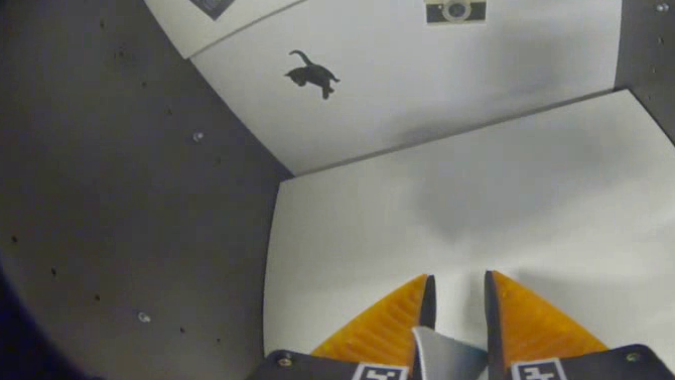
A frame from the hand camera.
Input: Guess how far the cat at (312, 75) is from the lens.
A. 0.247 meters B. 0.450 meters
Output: A. 0.247 meters
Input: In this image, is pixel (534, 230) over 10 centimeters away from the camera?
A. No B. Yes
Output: B. Yes
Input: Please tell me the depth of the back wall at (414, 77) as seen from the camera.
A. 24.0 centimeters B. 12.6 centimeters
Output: A. 24.0 centimeters
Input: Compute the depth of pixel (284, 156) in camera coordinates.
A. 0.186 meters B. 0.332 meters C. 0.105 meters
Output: B. 0.332 meters
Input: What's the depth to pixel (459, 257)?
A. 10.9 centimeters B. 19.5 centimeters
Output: B. 19.5 centimeters
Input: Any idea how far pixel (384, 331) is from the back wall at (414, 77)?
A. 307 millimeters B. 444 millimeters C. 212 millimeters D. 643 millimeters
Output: C. 212 millimeters
